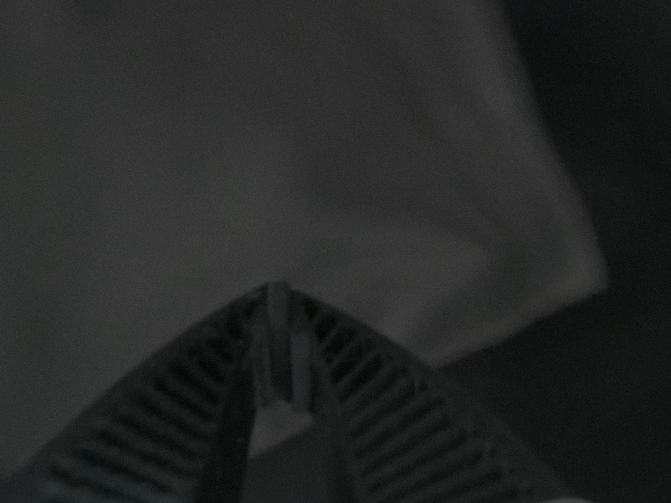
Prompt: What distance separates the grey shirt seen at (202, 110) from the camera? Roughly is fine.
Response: Approximately 20 cm.

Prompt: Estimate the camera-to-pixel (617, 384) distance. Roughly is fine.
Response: Approximately 23 cm.

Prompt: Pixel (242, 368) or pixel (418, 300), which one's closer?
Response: Pixel (242, 368).

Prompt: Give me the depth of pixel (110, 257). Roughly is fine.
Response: Approximately 22 cm.

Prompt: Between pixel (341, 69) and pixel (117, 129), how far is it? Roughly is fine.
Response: Approximately 6 cm.

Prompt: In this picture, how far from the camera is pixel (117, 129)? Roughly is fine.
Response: Approximately 21 cm.

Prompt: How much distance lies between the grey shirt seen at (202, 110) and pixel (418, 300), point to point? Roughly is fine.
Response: Approximately 8 cm.

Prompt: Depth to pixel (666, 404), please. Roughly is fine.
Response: Approximately 23 cm.

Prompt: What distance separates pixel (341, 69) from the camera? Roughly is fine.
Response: Approximately 20 cm.

